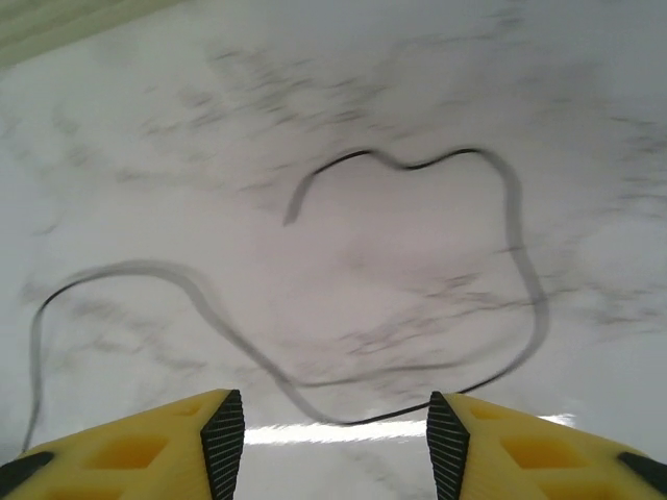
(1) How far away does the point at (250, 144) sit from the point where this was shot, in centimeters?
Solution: The camera is 20.8 centimeters from the point at (250, 144).
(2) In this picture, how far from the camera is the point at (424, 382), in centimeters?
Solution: 19.8 centimeters from the camera.
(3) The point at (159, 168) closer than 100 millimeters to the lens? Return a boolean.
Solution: false
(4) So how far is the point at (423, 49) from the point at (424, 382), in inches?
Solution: It's about 6.1 inches.
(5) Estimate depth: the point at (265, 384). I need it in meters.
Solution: Looks like 0.216 meters.
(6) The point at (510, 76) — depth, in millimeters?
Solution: Its depth is about 179 millimeters.
